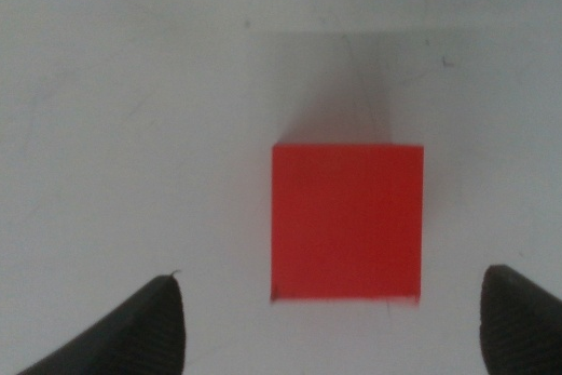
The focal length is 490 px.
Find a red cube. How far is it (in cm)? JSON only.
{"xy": [346, 224], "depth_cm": 15.0}
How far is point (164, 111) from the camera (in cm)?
19.1
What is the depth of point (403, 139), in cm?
19.5
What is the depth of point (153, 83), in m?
0.19
